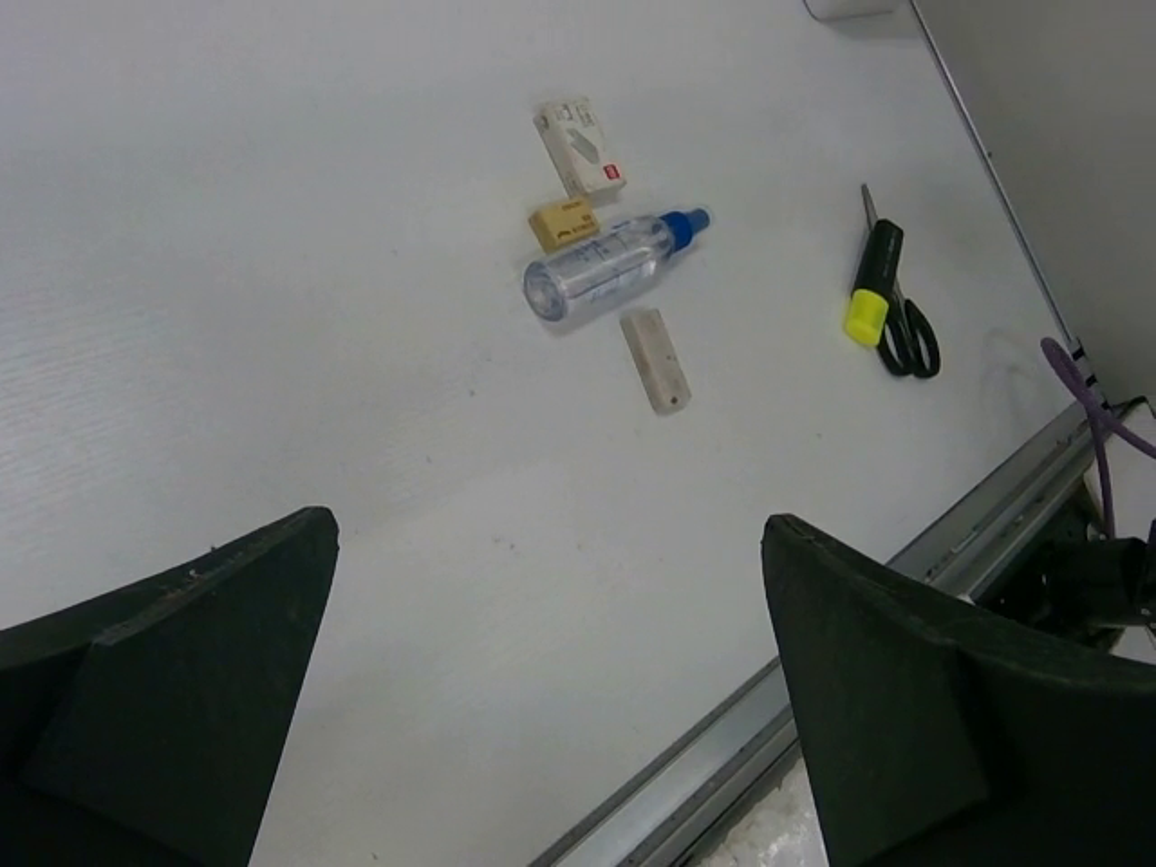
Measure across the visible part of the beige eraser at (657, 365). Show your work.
Actual size ≈ 5.7 cm
Endpoints: (637, 311), (675, 410)
Size in pixels = √((675 - 637)² + (410 - 311)²) = 106 px
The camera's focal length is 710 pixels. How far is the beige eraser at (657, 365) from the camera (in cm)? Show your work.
Depth = focal length × actual size / size in pixels = 710 × 5.7 / 106 = 38.2 cm
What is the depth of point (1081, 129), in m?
0.681
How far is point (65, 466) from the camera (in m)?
0.244
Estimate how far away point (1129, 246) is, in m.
0.686
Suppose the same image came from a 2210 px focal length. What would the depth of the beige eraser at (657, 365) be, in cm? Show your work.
Depth = focal length × actual size / size in pixels = 2210 × 5.7 / 106 = 118.8 cm
